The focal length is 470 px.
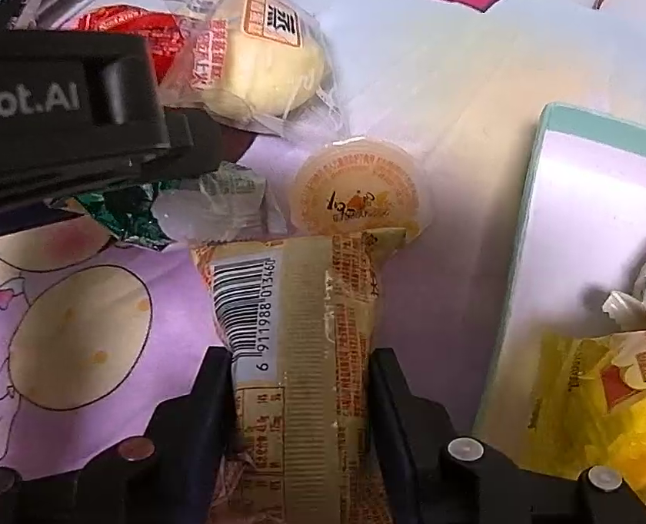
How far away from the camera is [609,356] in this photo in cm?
9.7

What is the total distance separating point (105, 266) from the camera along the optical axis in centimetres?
17.8

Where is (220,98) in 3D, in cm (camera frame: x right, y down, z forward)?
(-3.9, -6.3, 17.2)

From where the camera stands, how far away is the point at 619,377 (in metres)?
0.092

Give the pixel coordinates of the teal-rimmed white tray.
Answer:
(533, 187)

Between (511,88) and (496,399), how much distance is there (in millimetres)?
146

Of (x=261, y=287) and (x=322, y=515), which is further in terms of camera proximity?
(x=261, y=287)

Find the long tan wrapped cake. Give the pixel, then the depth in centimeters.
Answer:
[302,371], 10.3 centimeters

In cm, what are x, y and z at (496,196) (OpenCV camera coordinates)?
(6.9, -2.5, 17.7)

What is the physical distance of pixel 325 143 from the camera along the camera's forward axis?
0.199m

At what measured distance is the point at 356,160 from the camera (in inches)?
5.93

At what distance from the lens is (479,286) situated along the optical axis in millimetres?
160

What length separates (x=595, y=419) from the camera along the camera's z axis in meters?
0.090

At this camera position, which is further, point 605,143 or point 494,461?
point 605,143

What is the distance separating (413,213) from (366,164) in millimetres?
24

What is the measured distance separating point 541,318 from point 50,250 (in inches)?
7.88

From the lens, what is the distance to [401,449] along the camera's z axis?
8.3 cm

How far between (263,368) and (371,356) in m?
0.026

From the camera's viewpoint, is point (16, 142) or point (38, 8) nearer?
point (16, 142)
